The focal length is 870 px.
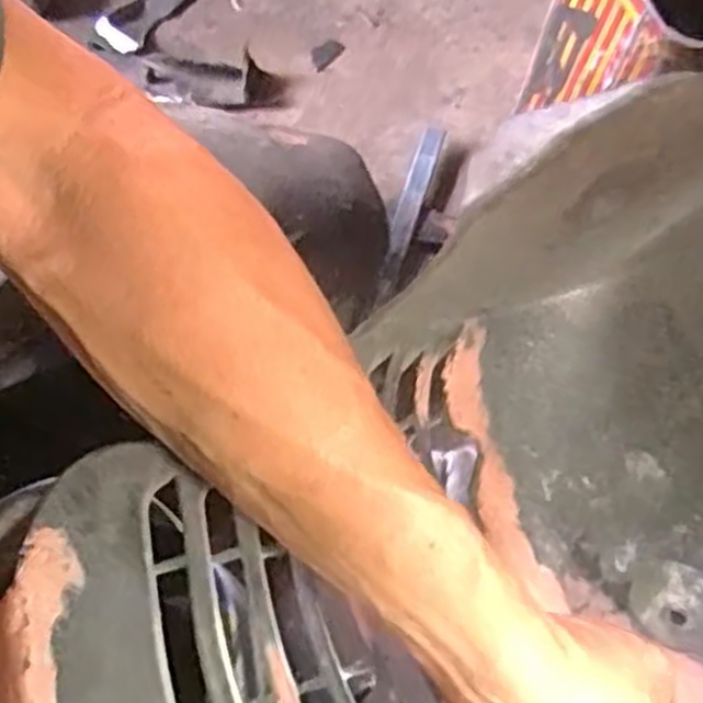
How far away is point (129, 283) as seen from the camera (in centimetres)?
26.3

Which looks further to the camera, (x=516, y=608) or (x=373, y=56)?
(x=373, y=56)

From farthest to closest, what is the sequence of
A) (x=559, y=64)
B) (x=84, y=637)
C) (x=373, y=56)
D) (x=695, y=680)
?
(x=373, y=56) > (x=559, y=64) > (x=695, y=680) > (x=84, y=637)

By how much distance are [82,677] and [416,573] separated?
11.5 cm

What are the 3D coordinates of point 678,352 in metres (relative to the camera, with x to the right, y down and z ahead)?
(0.227, 0.000, 0.608)

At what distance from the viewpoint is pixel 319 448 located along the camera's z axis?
0.280 metres

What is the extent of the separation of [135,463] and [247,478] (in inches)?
2.27

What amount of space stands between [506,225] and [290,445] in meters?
0.186

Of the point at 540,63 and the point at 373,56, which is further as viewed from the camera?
the point at 373,56

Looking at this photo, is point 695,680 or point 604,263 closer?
point 695,680

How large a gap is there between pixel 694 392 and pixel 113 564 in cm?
43.4

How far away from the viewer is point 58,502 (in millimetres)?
300

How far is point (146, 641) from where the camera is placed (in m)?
0.311

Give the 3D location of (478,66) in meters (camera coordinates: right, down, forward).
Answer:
(0.104, -0.234, 0.704)

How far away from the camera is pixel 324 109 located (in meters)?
0.689

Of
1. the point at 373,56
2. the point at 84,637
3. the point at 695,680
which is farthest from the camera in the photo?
the point at 373,56

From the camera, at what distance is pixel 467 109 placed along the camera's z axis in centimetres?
67.9

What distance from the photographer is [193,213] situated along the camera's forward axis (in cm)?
25.6

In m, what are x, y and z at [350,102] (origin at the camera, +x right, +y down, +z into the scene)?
(-0.001, -0.199, 0.688)

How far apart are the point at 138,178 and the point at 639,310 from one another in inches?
17.59

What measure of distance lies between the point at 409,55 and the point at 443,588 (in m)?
0.514

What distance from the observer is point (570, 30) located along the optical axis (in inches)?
19.54

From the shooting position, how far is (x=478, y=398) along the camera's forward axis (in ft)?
1.751
